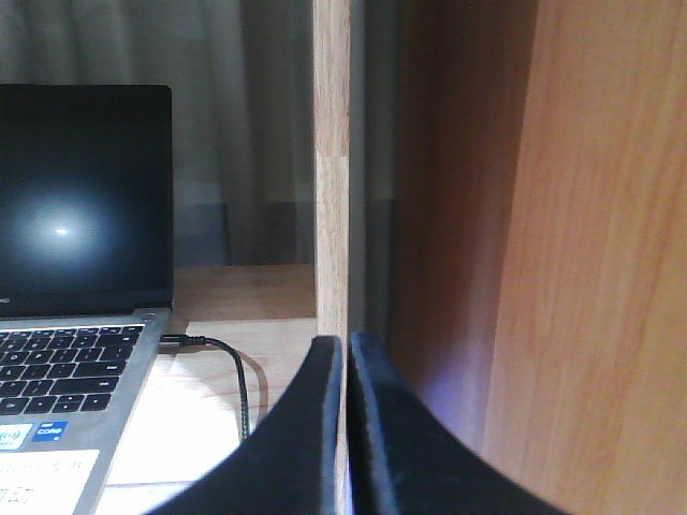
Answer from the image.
> The spot at (170, 429) from the brown wooden panel at pixel (580, 258), distance in millimeters?
That's roughly 298 mm.
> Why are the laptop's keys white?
They aren't; the keys are black.
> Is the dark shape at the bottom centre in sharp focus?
No, it looks blurry.
> the depth at the brown wooden panel at pixel (580, 258) in millimeters?
I'd estimate 338 mm.
> I want to know how far the spot at (399, 477) is from the camera. Give it in millimeters.
65 mm from the camera.
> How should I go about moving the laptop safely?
Unplug the cable first, then lift it by its base.
> what is distance of the spot at (148, 363) to the camera
Give it in millimeters.
The depth is 421 mm.
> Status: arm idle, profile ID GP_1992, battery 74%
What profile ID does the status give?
GP_1992
